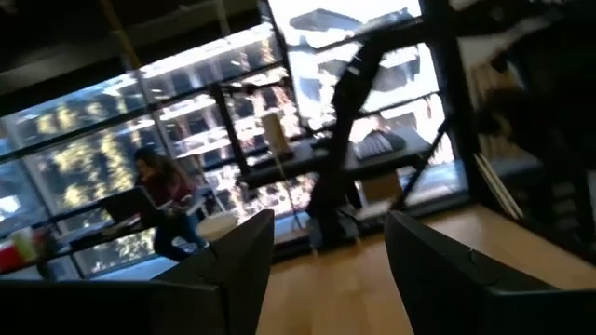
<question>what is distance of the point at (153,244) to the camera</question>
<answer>approximately 2595 millimetres</answer>
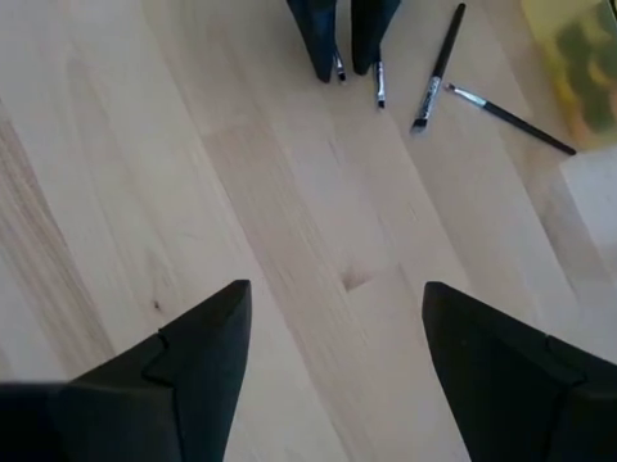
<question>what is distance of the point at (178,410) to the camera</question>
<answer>approximately 60 millimetres</answer>
